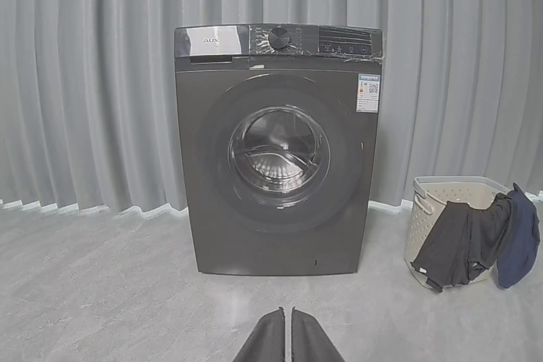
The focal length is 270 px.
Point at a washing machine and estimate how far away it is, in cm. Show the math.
Pixel: (277, 147)
Opposite edges: (181, 150), (374, 150)
Apparent size = 374 - 181 = 193 px
True size: about 58.9 cm
Distance = focal length * true size / apparent size = 270 * 58.9 / 193 = 82.4 cm
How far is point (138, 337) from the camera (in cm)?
66.4
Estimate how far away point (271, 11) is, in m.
1.147
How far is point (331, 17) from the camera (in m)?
1.117
